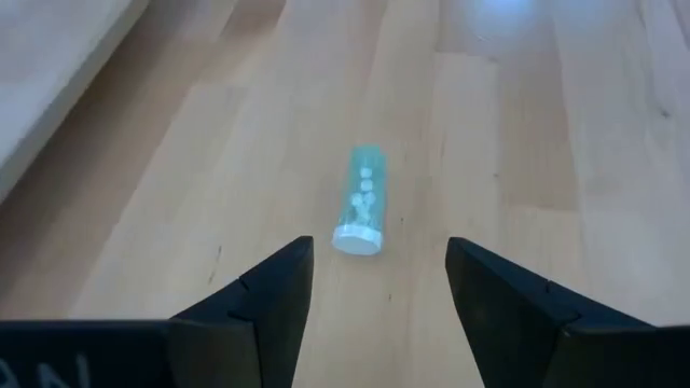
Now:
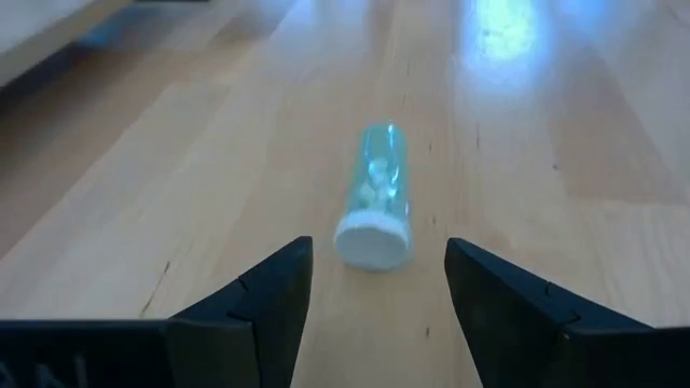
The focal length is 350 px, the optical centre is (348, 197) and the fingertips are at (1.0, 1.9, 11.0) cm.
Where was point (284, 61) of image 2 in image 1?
[287, 61]
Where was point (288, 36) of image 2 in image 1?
[290, 29]
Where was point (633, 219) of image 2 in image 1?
[543, 223]
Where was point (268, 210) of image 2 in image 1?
[286, 209]
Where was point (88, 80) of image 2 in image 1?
[125, 74]
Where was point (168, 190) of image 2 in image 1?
[209, 190]
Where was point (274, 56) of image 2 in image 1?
[279, 54]
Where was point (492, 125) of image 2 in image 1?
[455, 133]
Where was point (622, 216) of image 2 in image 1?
[537, 220]
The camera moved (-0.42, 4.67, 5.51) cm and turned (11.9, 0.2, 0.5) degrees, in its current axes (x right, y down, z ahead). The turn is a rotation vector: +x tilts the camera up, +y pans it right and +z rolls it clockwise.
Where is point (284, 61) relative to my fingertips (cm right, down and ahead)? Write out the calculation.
Match in image 1: (287, 61)
Lens distortion: small
With the camera's turn undone = (287, 61) rotated by (-11.9, -0.2, -0.5) degrees = (288, 140)
Shift in y = 140 - 61 = 79 px
Pixels from centre = 140 - 197 = -57 px
Depth = (focal length × move down - pixels from centre × move ahead) / shift = (350 × 4.67 - (-57) × 5.51) / 79 = (1634.5 - (-314.07)) / 79 = 1948.57 / 79 = 24.7 cm
Right of the camera = (x - centre x) × depth / focal length = (284 - 348) × 24.7 / 350 = -4.5 cm
Down from the camera = (y - centre y) × depth / focal length = (61 - 197) × 24.7 / 350 = -9.6 cm
Offset = (right, down, depth) - fingertips = (-4.5, -9.6, 24.7) - (1.0, 1.9, 11.0) = (-5.5, -11.5, 13.7) cm
Between the fingers? no
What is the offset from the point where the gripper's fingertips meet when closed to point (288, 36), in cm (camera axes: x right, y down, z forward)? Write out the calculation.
Match in image 1: (290, 29)
Lens distortion: small
With the camera's turn undone = (290, 29) rotated by (-11.9, -0.2, -0.5) degrees = (292, 112)
Shift in y = 112 - 36 = 76 px
Pixels from centre = 112 - 197 = -85 px
Depth = (focal length × move down - pixels from centre × move ahead) / shift = (350 × 4.67 - (-85) × 5.51) / 76 = (1634.5 - (-468.35)) / 76 = 2102.85 / 76 = 27.7 cm
Right of the camera = (x - centre x) × depth / focal length = (288 - 348) × 27.7 / 350 = -4.7 cm
Down from the camera = (y - centre y) × depth / focal length = (36 - 197) × 27.7 / 350 = -12.7 cm
Offset = (right, down, depth) - fingertips = (-4.7, -12.7, 27.7) - (1.0, 1.9, 11.0) = (-5.7, -14.6, 16.7) cm
Between the fingers? no
